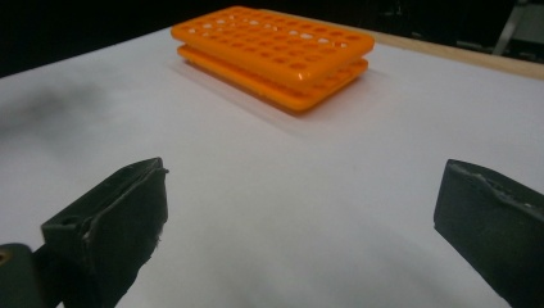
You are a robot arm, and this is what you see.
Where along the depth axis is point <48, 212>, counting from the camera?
About 0.208 metres.

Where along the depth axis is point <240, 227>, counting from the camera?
About 0.187 metres.

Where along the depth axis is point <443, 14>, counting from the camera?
About 1.502 metres.

